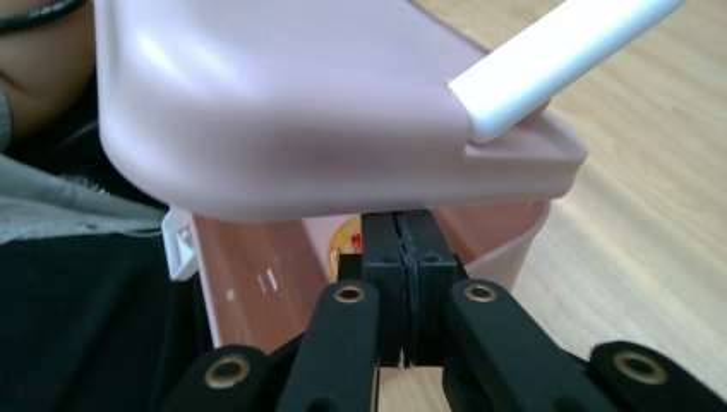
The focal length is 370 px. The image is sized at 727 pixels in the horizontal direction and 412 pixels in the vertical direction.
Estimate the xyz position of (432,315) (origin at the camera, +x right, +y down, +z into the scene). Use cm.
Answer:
(1.5, 2.3, 7.9)

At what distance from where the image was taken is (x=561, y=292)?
0.26 metres

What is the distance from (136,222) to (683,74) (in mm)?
501

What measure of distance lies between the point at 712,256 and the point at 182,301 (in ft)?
1.27

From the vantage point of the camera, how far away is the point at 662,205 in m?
0.27

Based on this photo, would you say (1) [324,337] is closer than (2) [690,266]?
Yes

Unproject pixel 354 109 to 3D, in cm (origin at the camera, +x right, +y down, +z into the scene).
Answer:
(-0.2, -2.0, 7.6)

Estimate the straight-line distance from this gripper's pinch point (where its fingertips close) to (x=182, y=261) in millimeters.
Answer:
139

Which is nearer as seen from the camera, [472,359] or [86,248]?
[472,359]

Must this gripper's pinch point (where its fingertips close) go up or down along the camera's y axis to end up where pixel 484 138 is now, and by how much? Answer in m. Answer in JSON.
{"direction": "up", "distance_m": 0.023}

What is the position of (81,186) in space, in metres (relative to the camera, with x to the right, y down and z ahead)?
(-0.223, -0.015, 0.294)

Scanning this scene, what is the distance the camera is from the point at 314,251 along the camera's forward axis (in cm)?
30.9

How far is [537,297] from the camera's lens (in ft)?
0.84

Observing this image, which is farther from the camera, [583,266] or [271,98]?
[583,266]

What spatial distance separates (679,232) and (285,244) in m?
0.29

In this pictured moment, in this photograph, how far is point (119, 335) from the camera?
26.4cm

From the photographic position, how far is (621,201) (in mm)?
281

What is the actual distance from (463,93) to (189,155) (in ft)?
0.20

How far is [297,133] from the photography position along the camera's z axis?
2.87 inches

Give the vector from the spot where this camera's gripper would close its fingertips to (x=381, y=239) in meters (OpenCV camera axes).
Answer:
(-0.004, 0.001, -0.024)

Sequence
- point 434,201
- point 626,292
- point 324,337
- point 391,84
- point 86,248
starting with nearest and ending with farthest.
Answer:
point 324,337 → point 391,84 → point 434,201 → point 626,292 → point 86,248

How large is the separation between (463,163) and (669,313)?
0.23 metres

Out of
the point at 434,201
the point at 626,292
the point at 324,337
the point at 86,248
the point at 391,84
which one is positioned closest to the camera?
the point at 324,337

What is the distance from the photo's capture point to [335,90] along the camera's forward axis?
0.07m

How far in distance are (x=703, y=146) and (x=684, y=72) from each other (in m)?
0.09

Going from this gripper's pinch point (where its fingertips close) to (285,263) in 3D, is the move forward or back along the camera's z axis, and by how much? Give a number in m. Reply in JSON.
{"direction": "forward", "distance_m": 0.196}

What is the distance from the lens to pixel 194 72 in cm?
6.8
